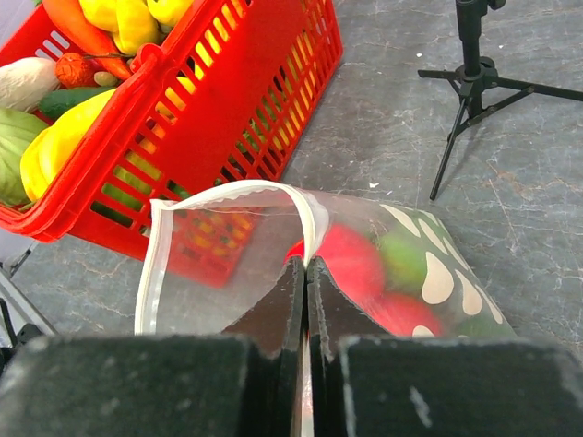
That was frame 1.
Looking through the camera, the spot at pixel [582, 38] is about 16.7 inches away.
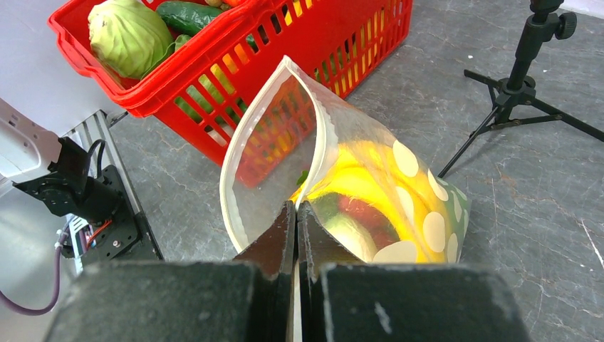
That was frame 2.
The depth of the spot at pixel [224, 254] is 16.7 inches.
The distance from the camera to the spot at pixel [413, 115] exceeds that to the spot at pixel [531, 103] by 4.1 inches.
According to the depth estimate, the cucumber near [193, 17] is 15.2 inches from the camera.
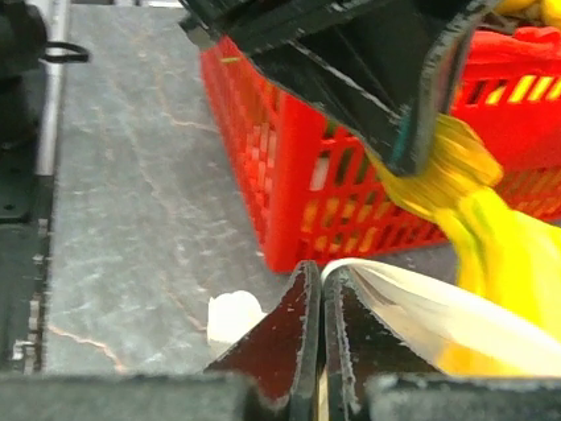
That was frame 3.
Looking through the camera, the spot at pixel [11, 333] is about 16.0 inches away.
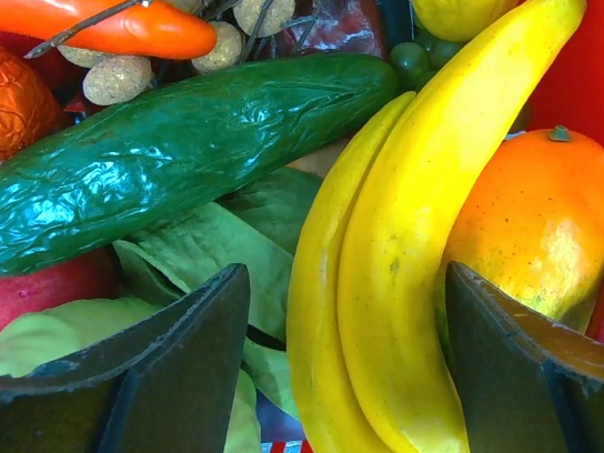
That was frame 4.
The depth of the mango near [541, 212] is 5.0 inches.
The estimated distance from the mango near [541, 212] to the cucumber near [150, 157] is 4.9 inches.
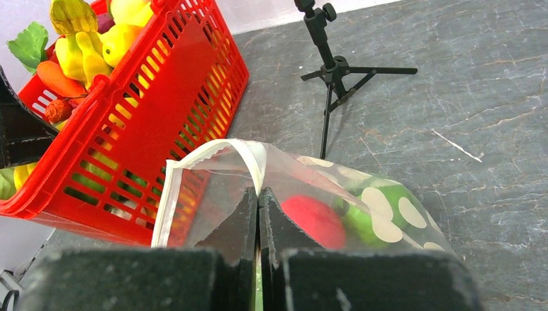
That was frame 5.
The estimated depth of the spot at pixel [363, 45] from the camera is 21.2 inches.
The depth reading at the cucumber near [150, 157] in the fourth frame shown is 6.5 inches.
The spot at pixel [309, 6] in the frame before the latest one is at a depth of 6.8 inches.
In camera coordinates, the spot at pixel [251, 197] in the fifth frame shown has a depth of 5.0 inches.
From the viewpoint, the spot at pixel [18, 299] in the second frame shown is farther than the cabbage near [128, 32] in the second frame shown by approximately 5.2 inches.
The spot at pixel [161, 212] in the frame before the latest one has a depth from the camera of 6.8 inches.
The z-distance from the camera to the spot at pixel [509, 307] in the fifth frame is 10.5 inches.
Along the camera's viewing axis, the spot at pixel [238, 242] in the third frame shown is 19.1 inches out.
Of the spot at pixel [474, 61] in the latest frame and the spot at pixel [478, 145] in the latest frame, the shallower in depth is the spot at pixel [478, 145] in the latest frame.
